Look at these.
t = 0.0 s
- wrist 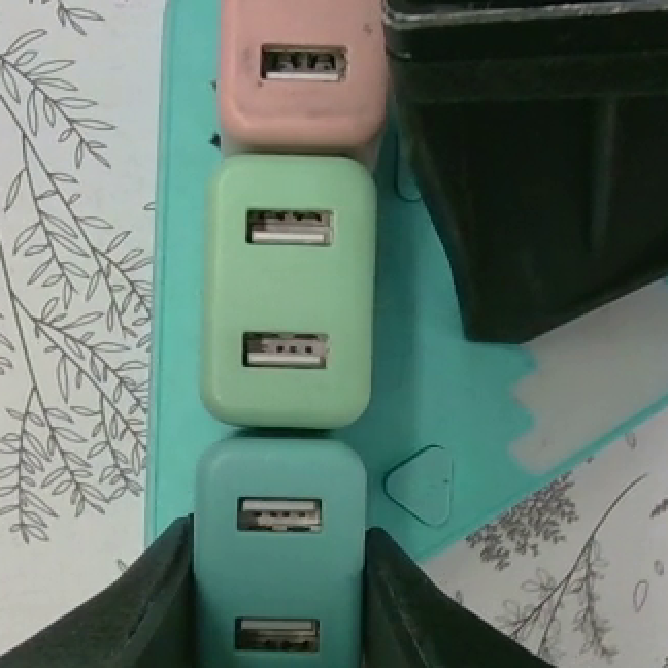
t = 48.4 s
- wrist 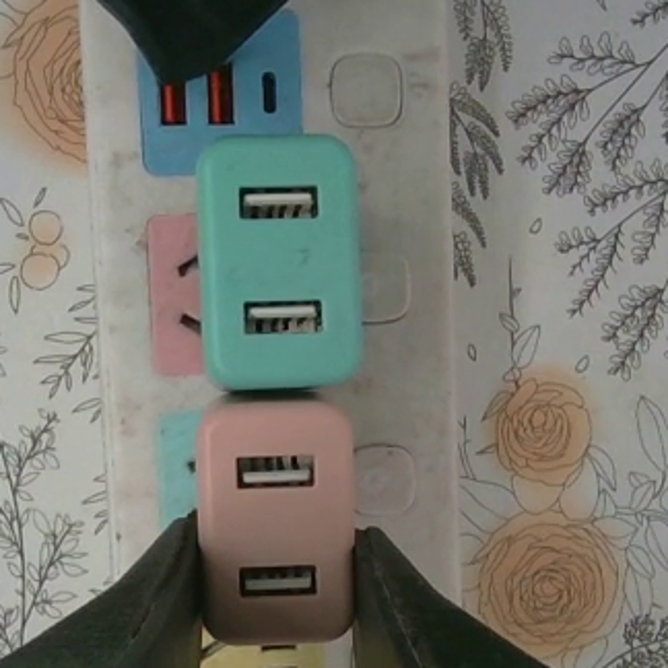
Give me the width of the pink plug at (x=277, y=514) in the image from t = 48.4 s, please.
Around 26 mm, I'd say.

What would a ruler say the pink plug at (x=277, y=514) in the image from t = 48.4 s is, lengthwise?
That's around 40 mm.

